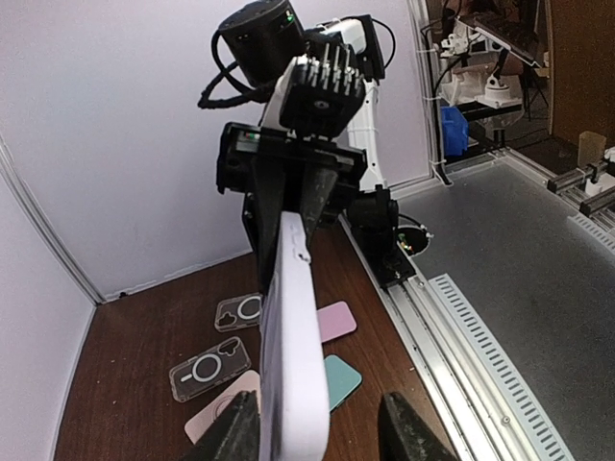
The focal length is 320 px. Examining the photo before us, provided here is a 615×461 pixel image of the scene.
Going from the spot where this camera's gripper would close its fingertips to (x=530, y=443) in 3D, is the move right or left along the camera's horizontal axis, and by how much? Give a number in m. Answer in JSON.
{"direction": "right", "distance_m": 0.262}

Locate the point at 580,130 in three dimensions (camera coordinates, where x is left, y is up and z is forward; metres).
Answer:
(-2.267, 0.947, 2.023)

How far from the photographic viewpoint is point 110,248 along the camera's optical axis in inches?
29.07

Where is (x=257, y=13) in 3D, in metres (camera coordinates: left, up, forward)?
(0.043, 0.163, 0.192)

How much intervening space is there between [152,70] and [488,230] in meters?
0.764

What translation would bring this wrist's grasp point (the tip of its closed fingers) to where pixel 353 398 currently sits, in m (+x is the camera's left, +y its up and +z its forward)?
(-0.051, -0.167, 0.322)

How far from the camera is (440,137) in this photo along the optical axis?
73.3 cm

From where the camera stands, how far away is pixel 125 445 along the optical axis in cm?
40.9

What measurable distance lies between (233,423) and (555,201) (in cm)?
79.4

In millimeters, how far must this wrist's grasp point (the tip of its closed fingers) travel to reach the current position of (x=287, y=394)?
24

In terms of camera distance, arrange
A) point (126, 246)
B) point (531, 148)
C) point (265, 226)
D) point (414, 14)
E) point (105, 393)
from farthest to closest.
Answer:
1. point (531, 148)
2. point (126, 246)
3. point (414, 14)
4. point (105, 393)
5. point (265, 226)

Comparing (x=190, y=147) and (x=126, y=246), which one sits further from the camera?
(x=126, y=246)

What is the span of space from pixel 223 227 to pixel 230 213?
4.1 cm

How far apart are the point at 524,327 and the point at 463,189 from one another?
416 millimetres

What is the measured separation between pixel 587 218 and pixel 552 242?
0.452 ft

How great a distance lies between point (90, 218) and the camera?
0.682 metres

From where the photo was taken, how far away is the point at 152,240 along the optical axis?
29.57 inches

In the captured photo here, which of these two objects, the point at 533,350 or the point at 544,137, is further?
the point at 544,137

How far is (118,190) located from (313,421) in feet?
2.534

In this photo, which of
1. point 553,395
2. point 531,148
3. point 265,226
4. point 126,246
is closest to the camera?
point 265,226

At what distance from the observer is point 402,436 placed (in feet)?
0.230

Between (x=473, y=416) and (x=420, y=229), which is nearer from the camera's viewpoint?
(x=473, y=416)

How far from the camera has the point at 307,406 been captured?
0.073 metres

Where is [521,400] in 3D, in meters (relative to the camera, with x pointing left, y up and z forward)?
(-0.269, -0.210, 0.331)

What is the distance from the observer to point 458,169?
2.667 feet

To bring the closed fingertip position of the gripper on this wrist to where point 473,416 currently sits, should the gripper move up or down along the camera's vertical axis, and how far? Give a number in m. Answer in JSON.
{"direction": "down", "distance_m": 0.173}

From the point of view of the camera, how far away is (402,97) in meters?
0.679
